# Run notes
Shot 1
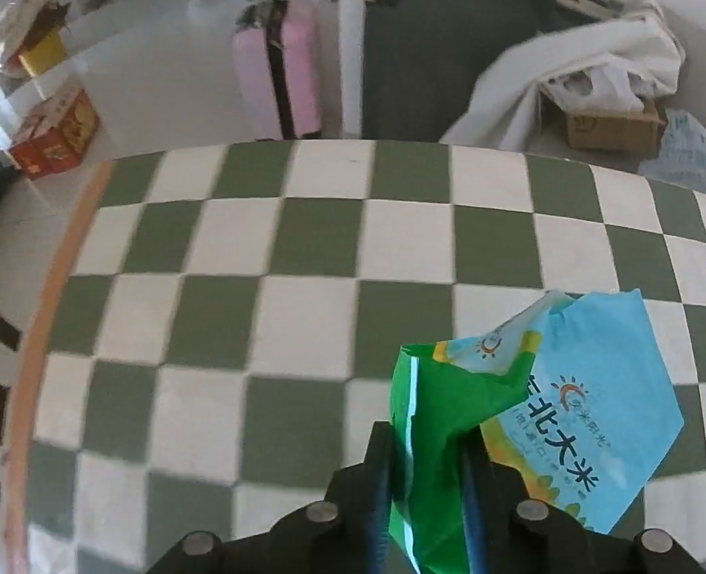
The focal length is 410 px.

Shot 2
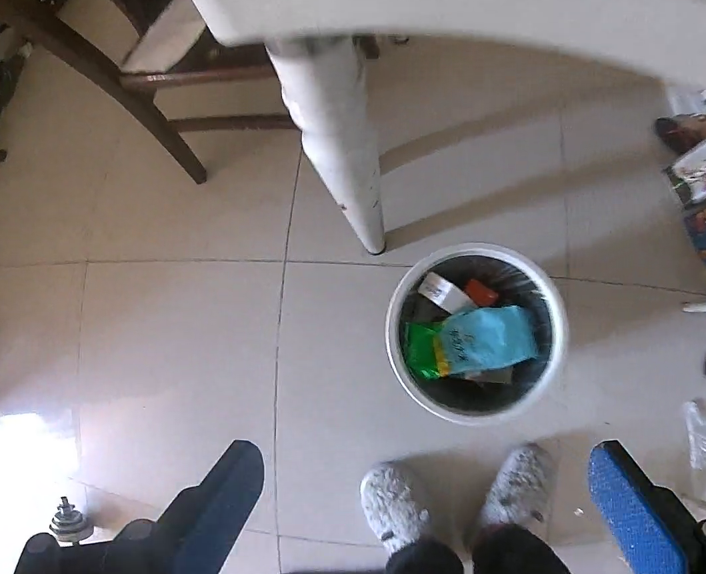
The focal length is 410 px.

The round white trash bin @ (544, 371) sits 52 cm from the camera.
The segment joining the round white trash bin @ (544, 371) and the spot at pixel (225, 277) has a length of 68 cm.
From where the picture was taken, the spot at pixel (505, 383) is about 60 cm away.
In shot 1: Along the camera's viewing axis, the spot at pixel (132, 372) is 30 cm out.
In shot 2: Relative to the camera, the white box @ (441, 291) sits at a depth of 56 cm.
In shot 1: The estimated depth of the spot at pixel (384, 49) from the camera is 94 cm.
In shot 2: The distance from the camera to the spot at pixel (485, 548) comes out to 58 cm.
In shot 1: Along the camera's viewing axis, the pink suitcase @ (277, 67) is 112 cm out.
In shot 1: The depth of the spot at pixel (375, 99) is 107 cm.
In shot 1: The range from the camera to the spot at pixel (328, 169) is 39 cm.
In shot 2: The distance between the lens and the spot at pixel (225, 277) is 88 cm.
